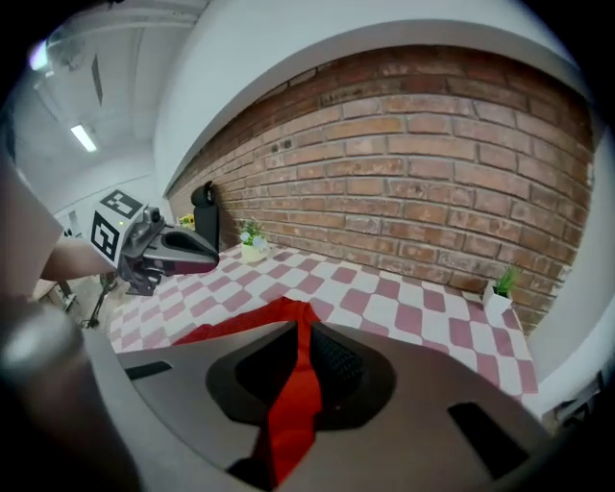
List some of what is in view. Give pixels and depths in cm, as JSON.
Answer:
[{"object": "brick wall", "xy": [432, 192], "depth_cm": 28.5}]

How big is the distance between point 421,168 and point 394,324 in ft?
1.269

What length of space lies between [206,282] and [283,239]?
38.7 cm

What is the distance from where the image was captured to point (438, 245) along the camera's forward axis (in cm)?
31.9

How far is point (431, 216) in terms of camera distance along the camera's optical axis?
0.307m

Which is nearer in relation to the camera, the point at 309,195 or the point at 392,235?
the point at 392,235

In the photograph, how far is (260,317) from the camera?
0.323m

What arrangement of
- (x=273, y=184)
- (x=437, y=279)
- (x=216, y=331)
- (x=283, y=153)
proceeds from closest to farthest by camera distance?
(x=216, y=331), (x=437, y=279), (x=283, y=153), (x=273, y=184)

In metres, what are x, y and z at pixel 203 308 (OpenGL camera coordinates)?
(-0.293, -0.169, -0.359)

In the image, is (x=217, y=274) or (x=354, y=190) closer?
(x=354, y=190)

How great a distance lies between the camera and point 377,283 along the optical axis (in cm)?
39.9

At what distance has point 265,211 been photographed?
2.289 ft

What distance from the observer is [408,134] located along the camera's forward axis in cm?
25.9

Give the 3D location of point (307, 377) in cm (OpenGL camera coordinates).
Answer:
(0.8, -21.2, -19.9)

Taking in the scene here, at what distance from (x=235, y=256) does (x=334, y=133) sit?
645 millimetres

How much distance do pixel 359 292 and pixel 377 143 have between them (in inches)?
16.39

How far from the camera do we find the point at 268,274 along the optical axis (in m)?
0.501

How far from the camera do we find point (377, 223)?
1.346ft
